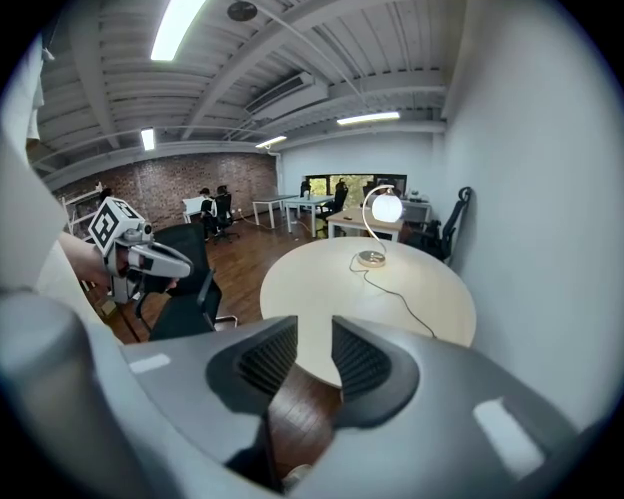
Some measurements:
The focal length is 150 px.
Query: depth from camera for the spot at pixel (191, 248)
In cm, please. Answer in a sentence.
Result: The spot at pixel (191, 248) has a depth from the camera of 91.1 centimetres.
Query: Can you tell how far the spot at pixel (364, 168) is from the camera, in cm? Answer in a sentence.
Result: The camera is separated from the spot at pixel (364, 168) by 389.1 centimetres.
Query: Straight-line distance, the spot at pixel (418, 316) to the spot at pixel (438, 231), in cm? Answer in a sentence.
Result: The segment joining the spot at pixel (418, 316) and the spot at pixel (438, 231) has a length of 154.1 centimetres.
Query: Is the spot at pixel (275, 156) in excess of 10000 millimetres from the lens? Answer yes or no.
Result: no
